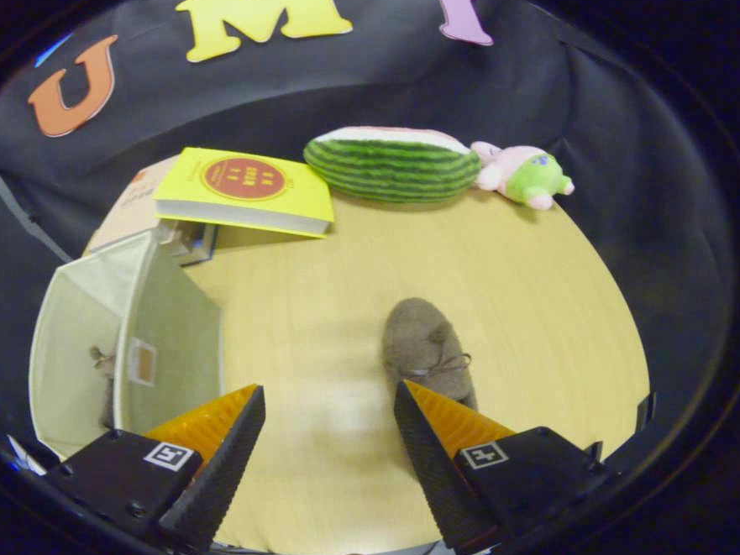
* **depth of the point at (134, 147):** 38.6 cm
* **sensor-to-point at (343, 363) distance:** 29.2 cm
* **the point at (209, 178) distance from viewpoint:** 32.7 cm
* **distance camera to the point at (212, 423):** 8.6 cm
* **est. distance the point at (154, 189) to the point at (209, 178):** 13.9 cm
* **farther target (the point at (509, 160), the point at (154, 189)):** the point at (509, 160)
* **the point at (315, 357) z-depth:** 29.6 cm
